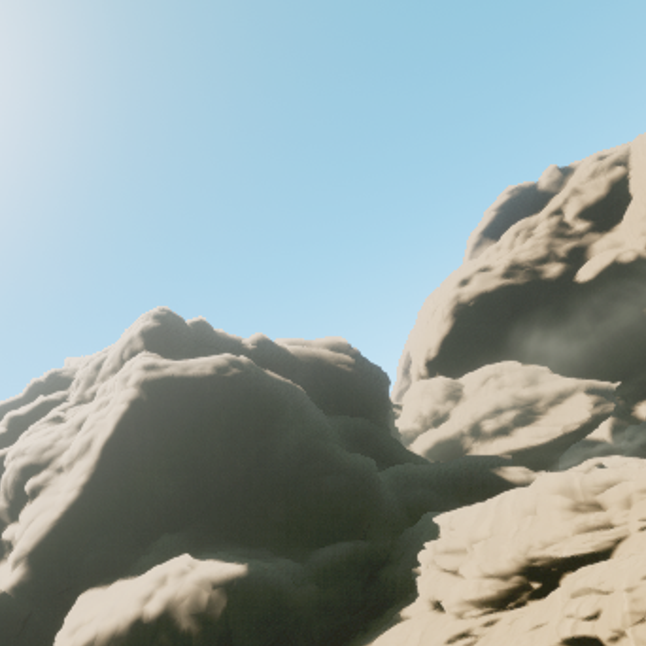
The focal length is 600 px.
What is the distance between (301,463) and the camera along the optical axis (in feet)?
136

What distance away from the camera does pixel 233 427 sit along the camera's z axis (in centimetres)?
3998

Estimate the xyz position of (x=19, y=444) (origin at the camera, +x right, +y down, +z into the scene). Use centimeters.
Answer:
(-2268, 950, 4445)

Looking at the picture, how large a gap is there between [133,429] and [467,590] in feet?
87.1

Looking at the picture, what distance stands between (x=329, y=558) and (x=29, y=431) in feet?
97.8

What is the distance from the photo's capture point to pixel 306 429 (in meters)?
47.9

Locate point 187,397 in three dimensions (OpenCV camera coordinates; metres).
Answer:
(-9.50, 5.64, 42.20)

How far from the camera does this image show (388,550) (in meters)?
33.6

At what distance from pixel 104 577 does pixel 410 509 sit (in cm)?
2097

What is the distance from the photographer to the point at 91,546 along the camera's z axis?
105 feet

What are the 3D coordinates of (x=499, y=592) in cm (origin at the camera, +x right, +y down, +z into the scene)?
(609, 941, 1959)

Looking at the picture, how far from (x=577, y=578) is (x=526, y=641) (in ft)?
7.83

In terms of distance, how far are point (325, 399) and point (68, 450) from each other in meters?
28.9

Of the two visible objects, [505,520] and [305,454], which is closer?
[505,520]

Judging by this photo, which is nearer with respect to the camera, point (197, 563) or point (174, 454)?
point (197, 563)

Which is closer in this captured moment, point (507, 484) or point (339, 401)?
point (507, 484)

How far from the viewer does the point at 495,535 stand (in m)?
22.7

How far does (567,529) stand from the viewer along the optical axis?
20462 mm

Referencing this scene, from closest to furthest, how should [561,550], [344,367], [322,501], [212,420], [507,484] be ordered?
[561,550] < [322,501] < [212,420] < [507,484] < [344,367]

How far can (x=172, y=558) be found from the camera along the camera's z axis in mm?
30511

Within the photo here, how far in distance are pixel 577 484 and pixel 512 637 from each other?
7443mm

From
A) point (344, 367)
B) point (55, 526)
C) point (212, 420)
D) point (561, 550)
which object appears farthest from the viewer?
point (344, 367)

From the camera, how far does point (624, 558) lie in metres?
16.6
